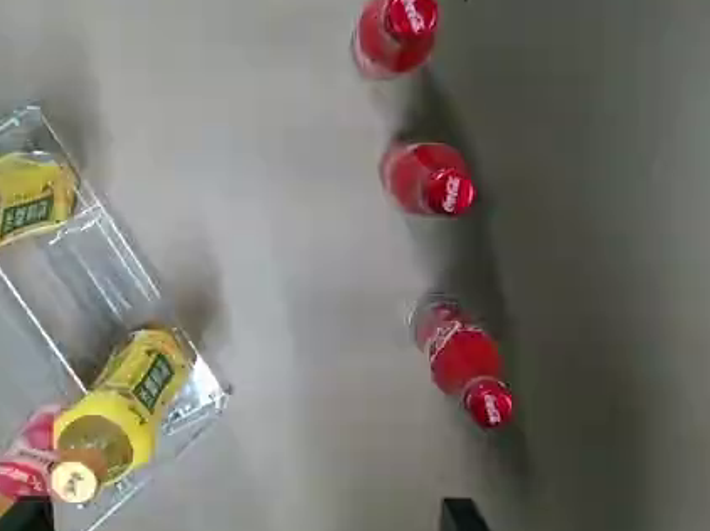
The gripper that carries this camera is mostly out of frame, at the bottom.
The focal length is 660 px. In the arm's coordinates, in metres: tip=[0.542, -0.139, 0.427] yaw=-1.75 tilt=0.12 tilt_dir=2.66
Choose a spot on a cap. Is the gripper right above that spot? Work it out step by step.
Cap: pixel (411, 19)
Where the gripper would land: (301, 239)
Offset right in the image ≈ 0.068 m
Offset up in the image ≈ 0.154 m
Image right, in the arm's axes = (cos(yaw), sin(yaw)) = (cos(-1.75), sin(-1.75)) = (-0.178, -0.984)
Image up, in the arm's axes = (-sin(yaw), cos(yaw)) = (0.984, -0.178)
Move = offset right * image right + offset up * image up = 0.068 * (-0.178, -0.984) + 0.154 * (0.984, -0.178) = (0.139, -0.094) m
Goal = tip + move = (0.542, -0.139) + (0.139, -0.094) = (0.681, -0.233) m
Distance to move = sqrt(0.139^2 + (-0.094)^2) = 0.168 m
Lined up (within 0.02 m)? 0.168 >= 0.02, so no
